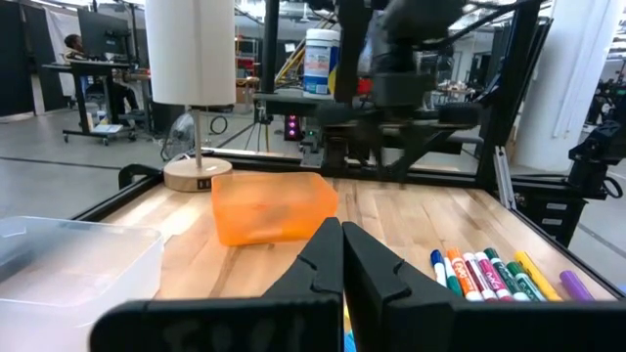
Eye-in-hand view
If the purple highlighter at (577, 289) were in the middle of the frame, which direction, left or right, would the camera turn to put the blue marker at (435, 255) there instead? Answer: left
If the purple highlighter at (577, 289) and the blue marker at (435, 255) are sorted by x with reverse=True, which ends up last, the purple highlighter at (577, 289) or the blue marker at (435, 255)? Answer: the blue marker
